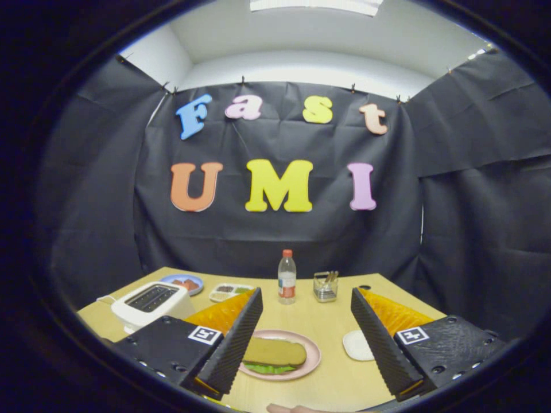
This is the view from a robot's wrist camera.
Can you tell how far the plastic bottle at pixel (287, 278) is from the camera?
57.0 centimetres.
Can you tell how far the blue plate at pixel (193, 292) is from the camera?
58.9 centimetres.
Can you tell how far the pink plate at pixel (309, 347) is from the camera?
29.6 centimetres.
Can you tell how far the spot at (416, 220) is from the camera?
86.7 centimetres.
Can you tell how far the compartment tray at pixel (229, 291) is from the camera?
64.9 centimetres.
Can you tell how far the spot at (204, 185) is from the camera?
97.9 centimetres.
